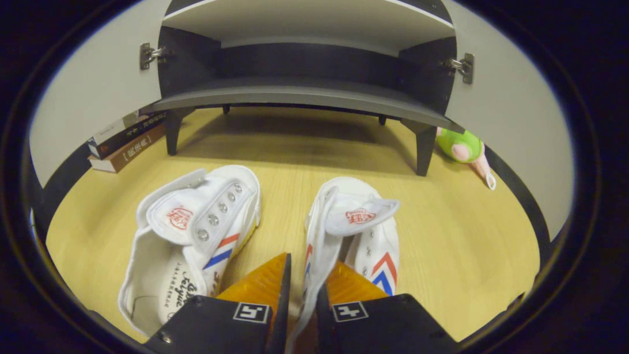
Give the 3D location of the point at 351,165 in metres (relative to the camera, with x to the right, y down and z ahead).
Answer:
(0.059, -0.022, 0.294)

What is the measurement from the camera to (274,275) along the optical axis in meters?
0.107

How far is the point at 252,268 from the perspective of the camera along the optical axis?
0.144 meters

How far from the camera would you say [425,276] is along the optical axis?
0.467 ft

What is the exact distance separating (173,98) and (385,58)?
0.484 metres

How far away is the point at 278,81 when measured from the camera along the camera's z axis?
273 mm

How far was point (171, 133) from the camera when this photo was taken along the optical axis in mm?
251

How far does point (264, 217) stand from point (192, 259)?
4.36 inches

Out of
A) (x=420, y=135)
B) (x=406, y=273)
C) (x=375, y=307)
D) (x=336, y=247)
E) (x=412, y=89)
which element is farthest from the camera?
(x=412, y=89)

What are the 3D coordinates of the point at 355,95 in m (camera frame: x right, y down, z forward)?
(0.053, -0.116, 0.210)

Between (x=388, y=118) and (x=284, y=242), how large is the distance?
0.524 metres

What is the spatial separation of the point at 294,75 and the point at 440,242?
45.7cm

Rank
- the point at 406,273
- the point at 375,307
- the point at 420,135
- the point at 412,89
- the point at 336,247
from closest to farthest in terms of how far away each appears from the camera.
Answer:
1. the point at 375,307
2. the point at 336,247
3. the point at 406,273
4. the point at 420,135
5. the point at 412,89

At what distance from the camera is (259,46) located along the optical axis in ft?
1.128

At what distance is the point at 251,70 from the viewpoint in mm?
393

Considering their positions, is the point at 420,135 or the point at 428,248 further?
the point at 420,135

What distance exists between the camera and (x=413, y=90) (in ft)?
1.031

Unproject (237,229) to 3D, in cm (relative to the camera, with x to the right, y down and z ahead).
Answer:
(-6.2, 4.8, 13.4)

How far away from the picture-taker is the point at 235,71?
39.0 cm

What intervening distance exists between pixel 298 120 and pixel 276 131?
0.083 meters

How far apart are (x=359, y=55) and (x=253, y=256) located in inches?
20.31

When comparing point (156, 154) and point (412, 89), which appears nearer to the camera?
point (156, 154)

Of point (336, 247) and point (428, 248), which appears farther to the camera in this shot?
point (428, 248)
